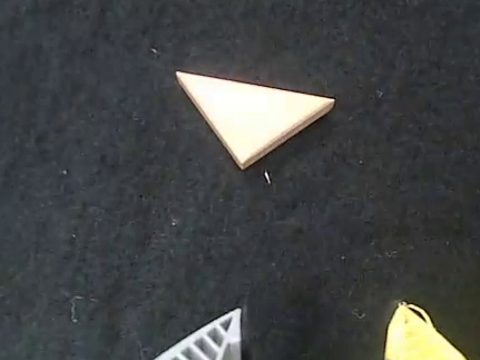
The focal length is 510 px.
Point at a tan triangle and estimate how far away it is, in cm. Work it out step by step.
Location: (254, 114)
Opposite edges: (241, 167), (255, 85)
Size in pixels = √((255 - 241)² + (167 - 85)²) = 83 px
Physical size ≈ 2.7 cm
Distance from the camera = focal length · physical size / size in pixels = 510 · 2.7 / 83 = 16.6 cm
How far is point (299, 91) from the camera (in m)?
0.16
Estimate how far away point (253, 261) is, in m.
0.16
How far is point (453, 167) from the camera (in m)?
0.16
